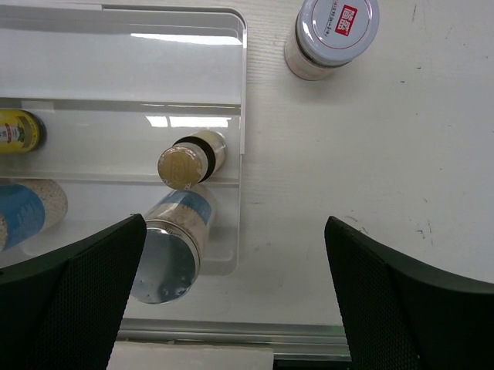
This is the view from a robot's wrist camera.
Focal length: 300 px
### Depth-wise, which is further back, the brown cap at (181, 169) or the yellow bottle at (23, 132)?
the yellow bottle

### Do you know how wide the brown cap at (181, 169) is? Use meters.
~0.03 m

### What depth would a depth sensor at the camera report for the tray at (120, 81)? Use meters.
~0.32 m

